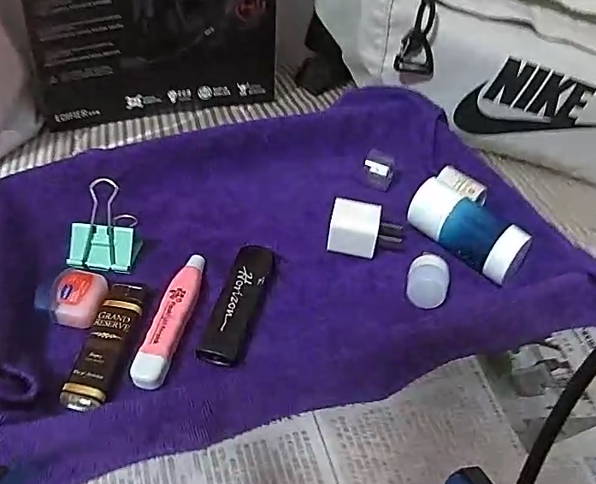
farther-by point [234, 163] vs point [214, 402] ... 16.3 cm
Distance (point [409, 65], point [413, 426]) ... 28.0 cm
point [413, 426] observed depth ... 24.1 cm
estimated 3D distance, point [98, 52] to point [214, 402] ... 32.5 cm
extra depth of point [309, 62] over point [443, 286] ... 22.7 cm
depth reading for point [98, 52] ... 40.0 cm
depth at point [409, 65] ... 39.8 cm
